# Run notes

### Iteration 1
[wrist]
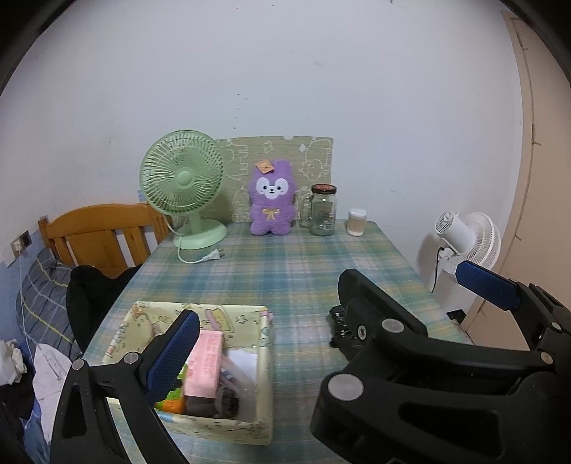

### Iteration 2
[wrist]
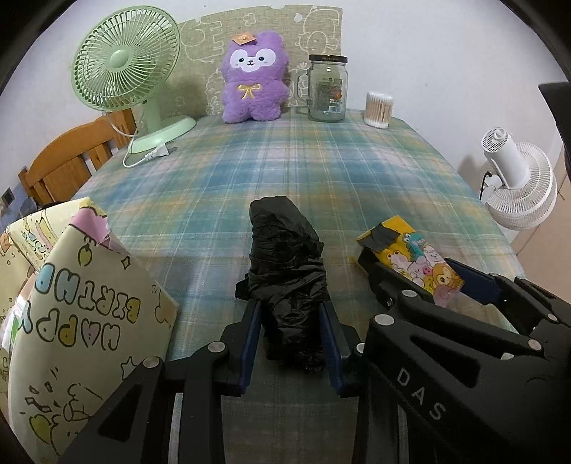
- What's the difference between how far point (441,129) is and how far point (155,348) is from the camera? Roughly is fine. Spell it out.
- Thirty-four centimetres
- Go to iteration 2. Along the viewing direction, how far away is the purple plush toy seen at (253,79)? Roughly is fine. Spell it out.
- Thirty-two centimetres
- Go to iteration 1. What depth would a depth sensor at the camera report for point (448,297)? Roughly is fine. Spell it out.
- One hundred three centimetres
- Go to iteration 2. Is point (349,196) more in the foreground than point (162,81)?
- Yes
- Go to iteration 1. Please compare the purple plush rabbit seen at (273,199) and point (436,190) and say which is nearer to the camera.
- The purple plush rabbit seen at (273,199)
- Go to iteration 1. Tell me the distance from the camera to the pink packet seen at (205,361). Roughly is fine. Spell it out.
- Twenty-three centimetres
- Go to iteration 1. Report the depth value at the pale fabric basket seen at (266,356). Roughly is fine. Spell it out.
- Twenty centimetres
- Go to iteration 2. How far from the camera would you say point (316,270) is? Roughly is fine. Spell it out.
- Thirteen centimetres
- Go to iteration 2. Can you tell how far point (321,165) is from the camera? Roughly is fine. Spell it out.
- Twenty-five centimetres
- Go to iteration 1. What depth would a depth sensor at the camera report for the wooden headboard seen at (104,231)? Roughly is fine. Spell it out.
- Sixty-eight centimetres
